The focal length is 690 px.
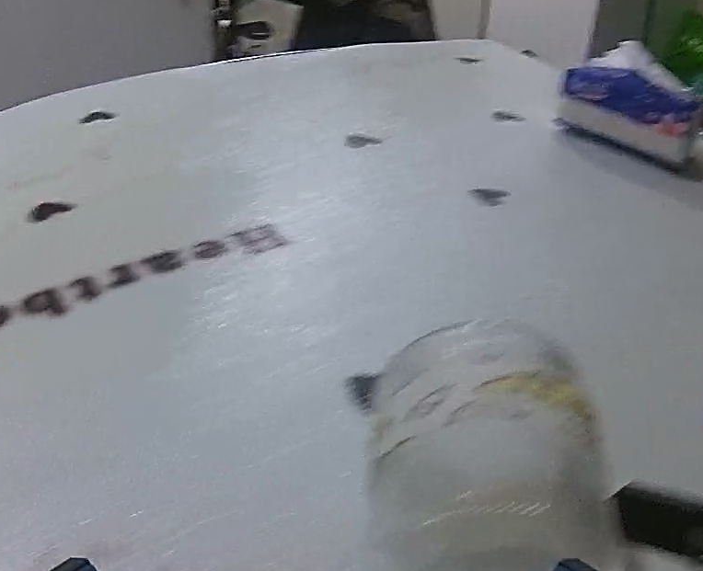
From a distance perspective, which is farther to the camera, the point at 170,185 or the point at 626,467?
the point at 170,185

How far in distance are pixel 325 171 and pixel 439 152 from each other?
9.8cm

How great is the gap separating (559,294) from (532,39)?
1.842 meters

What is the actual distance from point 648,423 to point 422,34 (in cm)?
133.6

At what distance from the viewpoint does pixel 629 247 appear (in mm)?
425

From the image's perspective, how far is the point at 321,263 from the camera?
1.228 feet

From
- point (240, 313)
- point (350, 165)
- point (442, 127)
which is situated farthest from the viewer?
point (442, 127)

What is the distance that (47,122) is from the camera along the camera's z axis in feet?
1.782

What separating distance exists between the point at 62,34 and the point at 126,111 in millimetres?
727

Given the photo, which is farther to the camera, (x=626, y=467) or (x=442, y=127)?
(x=442, y=127)

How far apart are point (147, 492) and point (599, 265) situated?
0.961 ft

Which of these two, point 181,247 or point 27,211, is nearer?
point 181,247

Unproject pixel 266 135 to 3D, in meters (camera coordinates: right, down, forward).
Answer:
(-0.065, -0.118, 0.523)

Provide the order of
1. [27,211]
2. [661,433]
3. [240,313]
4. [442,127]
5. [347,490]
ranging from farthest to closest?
1. [442,127]
2. [27,211]
3. [240,313]
4. [661,433]
5. [347,490]

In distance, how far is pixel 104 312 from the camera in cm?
32.6

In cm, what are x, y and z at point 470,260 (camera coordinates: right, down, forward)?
(6.8, -1.5, 39.0)

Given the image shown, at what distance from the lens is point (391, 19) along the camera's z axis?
4.695ft

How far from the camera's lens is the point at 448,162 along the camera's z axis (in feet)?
1.650

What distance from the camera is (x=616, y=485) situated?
10.07 inches

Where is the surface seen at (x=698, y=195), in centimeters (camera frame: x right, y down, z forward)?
(28.7, -8.5, 51.7)

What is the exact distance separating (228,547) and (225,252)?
0.632 feet

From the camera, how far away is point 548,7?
188.7 cm

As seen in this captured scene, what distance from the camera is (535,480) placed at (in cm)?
16.1
